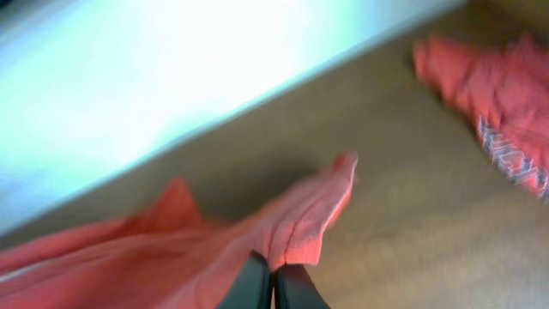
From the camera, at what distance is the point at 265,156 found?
2.054 feet

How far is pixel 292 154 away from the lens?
604mm

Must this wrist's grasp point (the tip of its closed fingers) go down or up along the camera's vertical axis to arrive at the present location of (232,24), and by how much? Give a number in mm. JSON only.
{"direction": "up", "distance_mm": 281}

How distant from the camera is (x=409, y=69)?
1.953 ft

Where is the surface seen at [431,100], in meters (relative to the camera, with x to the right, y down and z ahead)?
(0.314, -0.104, 0.546)

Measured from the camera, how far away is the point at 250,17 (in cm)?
52.8

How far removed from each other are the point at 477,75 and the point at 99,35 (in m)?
0.68

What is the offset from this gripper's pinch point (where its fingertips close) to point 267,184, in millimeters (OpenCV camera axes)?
(-10, 32, 497)

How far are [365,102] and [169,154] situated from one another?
0.51 meters

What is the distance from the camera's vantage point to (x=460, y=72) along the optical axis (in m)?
0.52

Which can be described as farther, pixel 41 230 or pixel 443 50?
pixel 41 230

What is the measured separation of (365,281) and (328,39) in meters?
0.49

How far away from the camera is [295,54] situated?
628 millimetres

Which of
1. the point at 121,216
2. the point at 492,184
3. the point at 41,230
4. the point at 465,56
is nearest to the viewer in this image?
the point at 492,184

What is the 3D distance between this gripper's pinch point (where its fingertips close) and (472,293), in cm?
44.6

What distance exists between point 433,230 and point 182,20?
559mm

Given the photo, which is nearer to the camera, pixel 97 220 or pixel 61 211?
pixel 97 220

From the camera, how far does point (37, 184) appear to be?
727 millimetres

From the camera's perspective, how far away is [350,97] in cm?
61.8

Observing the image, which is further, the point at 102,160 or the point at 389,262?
the point at 102,160

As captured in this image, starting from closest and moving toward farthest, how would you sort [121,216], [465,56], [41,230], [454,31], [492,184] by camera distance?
[492,184], [465,56], [454,31], [121,216], [41,230]

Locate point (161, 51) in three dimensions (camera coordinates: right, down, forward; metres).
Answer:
(-0.212, -0.197, 0.532)

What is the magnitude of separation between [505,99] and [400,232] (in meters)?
0.29

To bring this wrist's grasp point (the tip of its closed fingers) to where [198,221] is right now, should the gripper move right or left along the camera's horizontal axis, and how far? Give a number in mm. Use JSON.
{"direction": "left", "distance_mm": 160}

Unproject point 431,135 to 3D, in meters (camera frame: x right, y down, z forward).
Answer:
(0.298, -0.034, 0.515)

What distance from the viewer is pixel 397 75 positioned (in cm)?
60.0
